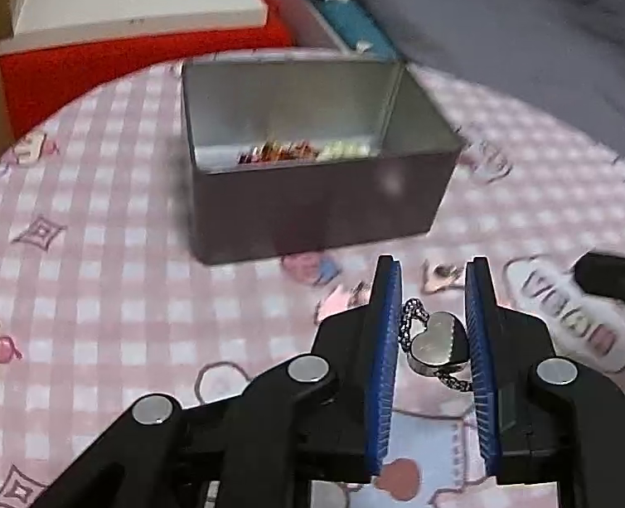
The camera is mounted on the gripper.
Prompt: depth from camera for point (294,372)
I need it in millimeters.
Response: 85 mm.

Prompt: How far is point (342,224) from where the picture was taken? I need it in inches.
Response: 10.9 in.

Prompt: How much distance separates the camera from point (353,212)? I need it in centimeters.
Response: 27.0 cm.

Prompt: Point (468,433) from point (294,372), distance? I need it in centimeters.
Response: 17.1 cm.

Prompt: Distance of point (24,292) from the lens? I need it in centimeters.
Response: 23.9 cm.

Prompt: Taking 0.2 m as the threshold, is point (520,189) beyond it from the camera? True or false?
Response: True.

